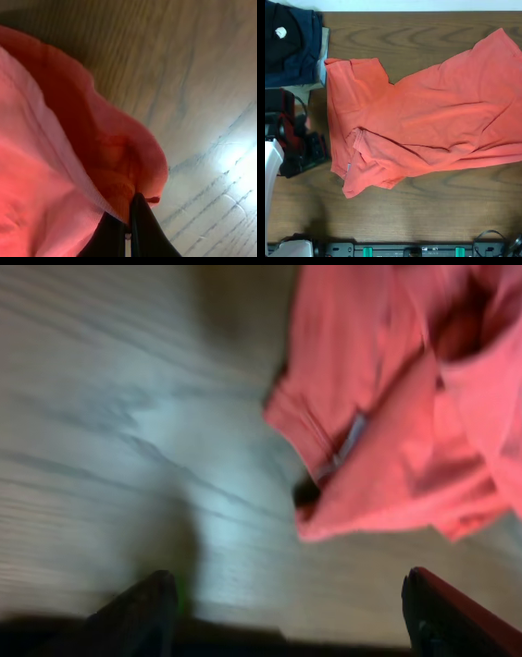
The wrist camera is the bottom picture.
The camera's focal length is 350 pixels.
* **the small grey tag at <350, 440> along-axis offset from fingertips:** 13 centimetres
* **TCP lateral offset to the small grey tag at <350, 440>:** 4 centimetres right
